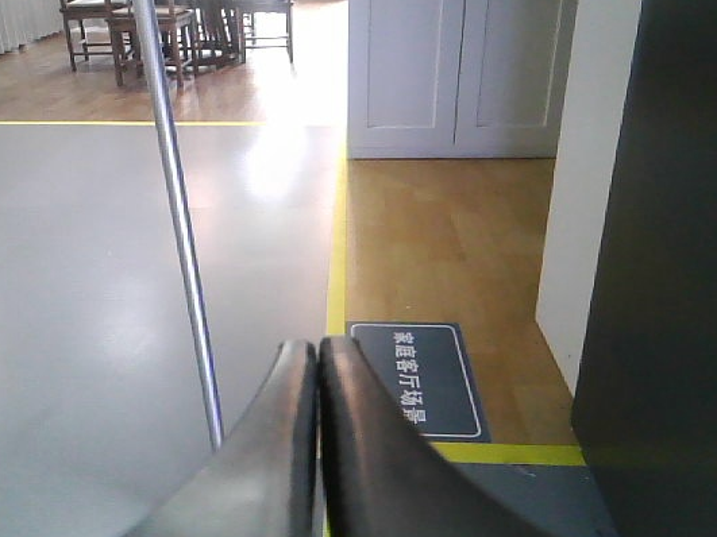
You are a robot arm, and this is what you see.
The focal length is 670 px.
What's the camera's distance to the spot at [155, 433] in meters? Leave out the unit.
1.44
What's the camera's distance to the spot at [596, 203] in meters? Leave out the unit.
1.40
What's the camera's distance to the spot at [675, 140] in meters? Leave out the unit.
0.96
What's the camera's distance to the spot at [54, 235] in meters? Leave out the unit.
2.29
